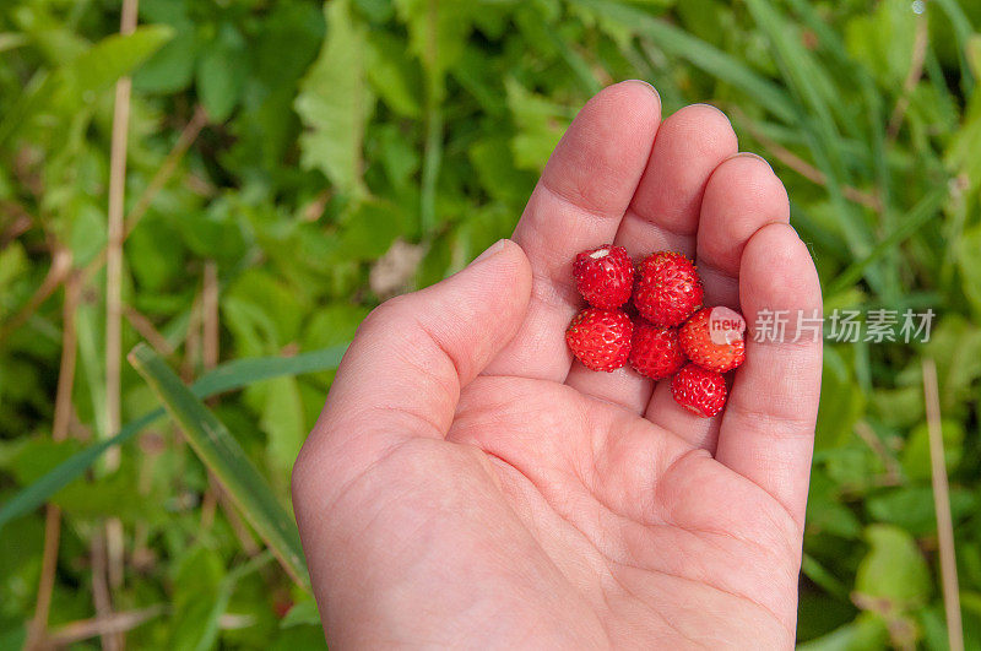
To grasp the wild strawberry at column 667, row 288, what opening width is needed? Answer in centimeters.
roughly 1.2 cm

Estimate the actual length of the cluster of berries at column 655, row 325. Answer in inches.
roughly 1.3 in

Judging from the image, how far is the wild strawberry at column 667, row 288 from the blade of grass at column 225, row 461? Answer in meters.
roughly 0.082 m

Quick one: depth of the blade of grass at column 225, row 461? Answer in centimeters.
roughly 18.2 cm

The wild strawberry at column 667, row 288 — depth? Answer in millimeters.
roughly 190 mm

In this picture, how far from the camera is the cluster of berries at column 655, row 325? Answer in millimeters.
roughly 202 mm

